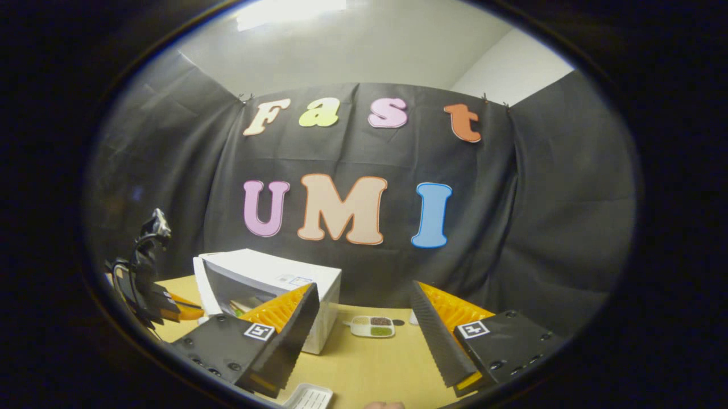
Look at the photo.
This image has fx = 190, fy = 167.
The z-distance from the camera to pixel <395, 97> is 770 mm.
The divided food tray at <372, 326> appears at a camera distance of 544 mm.
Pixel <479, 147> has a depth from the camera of 698 mm.
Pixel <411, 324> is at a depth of 573 mm.
